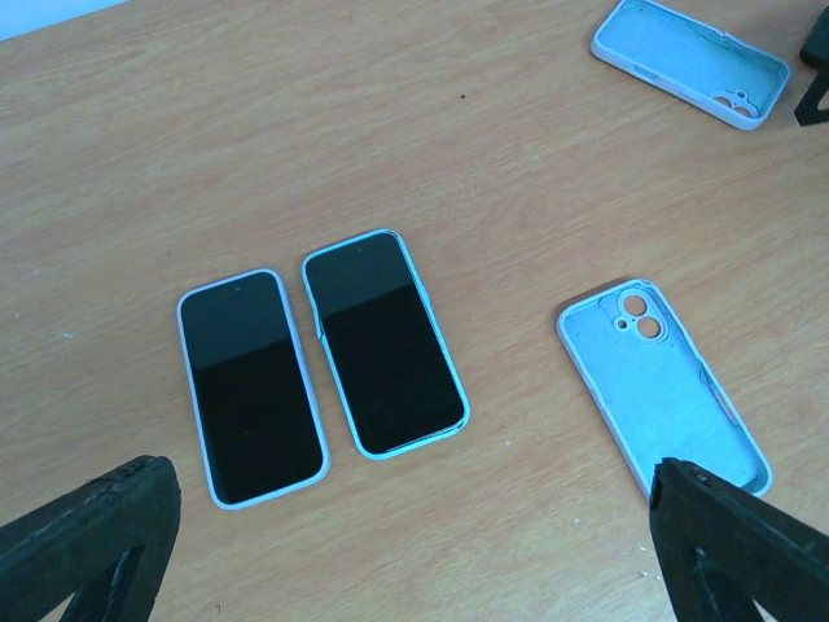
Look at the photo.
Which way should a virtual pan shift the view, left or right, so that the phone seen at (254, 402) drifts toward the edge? right
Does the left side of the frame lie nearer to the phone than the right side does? yes
